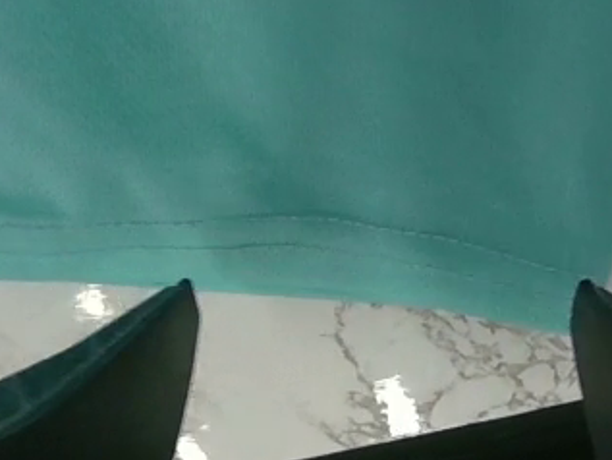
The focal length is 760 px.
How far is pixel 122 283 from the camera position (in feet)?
0.597

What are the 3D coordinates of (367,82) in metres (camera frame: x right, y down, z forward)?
(0.012, -0.029, 0.147)

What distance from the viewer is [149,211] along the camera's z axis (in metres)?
0.171

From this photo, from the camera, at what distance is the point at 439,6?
138 millimetres

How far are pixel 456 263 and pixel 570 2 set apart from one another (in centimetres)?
6.0

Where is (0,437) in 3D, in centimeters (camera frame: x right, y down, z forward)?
(-3.1, 2.1, 8.2)

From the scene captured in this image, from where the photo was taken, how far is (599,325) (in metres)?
0.125

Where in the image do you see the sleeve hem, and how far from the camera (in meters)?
[222, 240], 0.171 meters

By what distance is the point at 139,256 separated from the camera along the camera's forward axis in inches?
6.98

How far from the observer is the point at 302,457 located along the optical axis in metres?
0.200

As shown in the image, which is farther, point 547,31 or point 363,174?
point 363,174

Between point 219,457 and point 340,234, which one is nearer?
point 340,234

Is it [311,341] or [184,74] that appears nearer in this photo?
[184,74]

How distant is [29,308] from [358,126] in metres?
0.094

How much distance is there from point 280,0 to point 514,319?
0.282ft

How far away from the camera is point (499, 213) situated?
6.14 inches

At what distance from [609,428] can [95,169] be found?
0.116 meters

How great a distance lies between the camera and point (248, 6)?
0.475 feet
